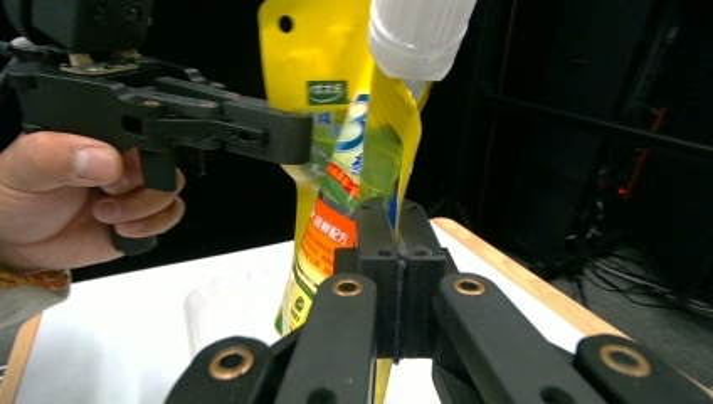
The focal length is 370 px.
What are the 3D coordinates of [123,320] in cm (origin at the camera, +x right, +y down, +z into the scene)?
(-23.4, 12.0, 36.6)

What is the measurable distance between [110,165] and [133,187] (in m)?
0.041

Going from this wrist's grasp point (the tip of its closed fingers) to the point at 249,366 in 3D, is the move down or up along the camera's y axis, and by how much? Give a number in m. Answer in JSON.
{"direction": "down", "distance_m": 0.017}

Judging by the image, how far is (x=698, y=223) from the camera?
1387mm

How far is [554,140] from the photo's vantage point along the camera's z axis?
1.439 meters

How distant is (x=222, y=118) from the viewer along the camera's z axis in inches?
6.55

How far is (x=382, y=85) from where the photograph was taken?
0.300ft

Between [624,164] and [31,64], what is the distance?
2.021 m

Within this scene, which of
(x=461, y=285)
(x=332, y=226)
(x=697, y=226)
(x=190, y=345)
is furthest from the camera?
(x=697, y=226)

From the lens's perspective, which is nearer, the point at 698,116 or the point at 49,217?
the point at 49,217

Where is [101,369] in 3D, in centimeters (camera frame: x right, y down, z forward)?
(-22.0, 14.6, 31.5)

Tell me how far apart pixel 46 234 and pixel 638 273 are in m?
2.140

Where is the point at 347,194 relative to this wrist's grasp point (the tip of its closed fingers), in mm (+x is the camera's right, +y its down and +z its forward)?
(-12, -9, 32)

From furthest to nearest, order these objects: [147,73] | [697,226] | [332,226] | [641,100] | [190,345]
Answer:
[641,100] > [697,226] > [190,345] > [147,73] > [332,226]

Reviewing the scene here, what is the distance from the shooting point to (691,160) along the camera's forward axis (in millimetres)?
860

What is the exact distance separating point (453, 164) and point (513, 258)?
0.606m

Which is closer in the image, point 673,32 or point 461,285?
point 461,285

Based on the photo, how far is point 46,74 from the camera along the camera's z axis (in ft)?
0.491

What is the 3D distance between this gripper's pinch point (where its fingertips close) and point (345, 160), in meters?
0.039

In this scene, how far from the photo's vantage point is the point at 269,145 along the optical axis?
6.53 inches

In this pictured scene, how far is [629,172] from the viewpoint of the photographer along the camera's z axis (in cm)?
168.5

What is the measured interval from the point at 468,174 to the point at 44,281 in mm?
1375

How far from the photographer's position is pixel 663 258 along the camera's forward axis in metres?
1.579

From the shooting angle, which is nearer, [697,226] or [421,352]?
[421,352]

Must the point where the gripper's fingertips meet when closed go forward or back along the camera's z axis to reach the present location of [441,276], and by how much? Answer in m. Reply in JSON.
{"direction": "back", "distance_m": 0.033}

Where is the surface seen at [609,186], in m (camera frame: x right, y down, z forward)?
(1.143, -0.070, 1.636)

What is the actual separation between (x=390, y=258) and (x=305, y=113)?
10.6 centimetres
